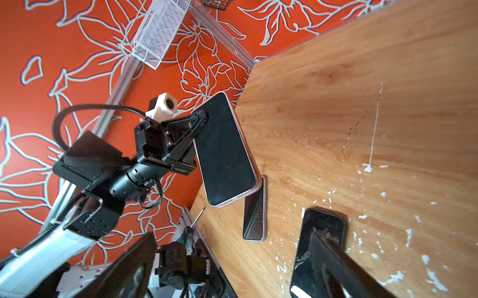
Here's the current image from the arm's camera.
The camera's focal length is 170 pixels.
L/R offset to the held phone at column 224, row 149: Left: 1.0 centimeters
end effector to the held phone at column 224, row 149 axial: 13.7 centimeters
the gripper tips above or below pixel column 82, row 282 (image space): Above
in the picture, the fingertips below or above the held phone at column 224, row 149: Below
